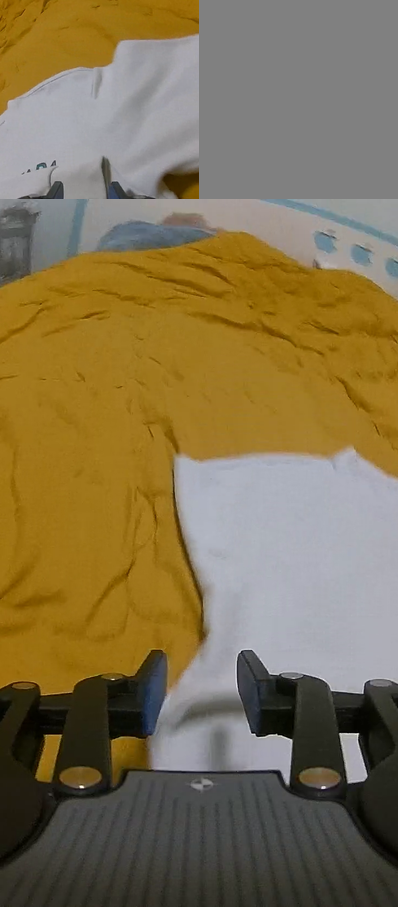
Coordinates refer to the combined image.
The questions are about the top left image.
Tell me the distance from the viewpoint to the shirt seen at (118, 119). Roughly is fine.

Approximately 22 centimetres.

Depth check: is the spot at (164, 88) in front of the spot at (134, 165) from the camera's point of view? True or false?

False.

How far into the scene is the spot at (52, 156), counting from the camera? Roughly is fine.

Approximately 25 centimetres.

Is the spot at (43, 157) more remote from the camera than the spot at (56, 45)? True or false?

False.

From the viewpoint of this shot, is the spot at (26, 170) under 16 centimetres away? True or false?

False.

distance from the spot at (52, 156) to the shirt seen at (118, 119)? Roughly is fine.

Approximately 9 centimetres.

